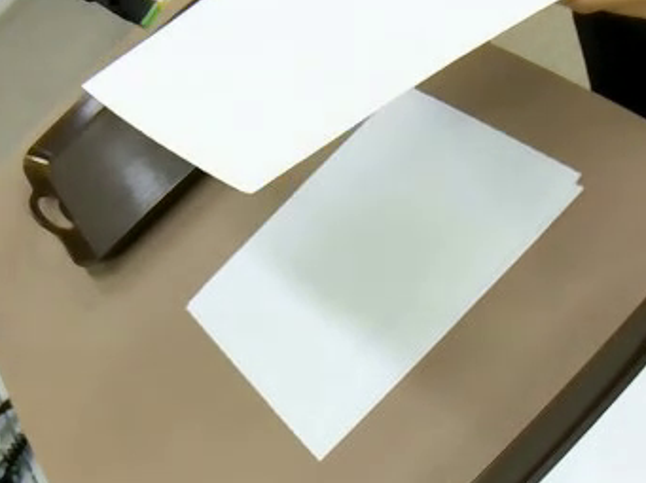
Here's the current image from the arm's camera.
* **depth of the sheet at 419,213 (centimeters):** 56.3
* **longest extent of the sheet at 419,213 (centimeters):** 29.9
